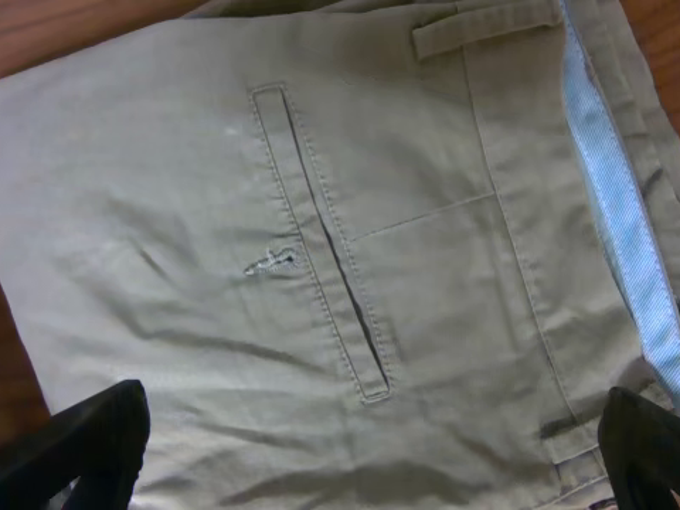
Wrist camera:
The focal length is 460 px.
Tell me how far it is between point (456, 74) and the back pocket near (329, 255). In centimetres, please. 9.9cm
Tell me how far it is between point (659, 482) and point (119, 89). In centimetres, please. 24.5cm
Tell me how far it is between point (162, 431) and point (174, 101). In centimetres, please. 16.5cm
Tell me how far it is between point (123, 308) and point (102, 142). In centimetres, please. 8.2cm
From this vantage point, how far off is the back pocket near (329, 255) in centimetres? 21.7cm
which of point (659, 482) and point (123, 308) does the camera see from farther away point (123, 308)
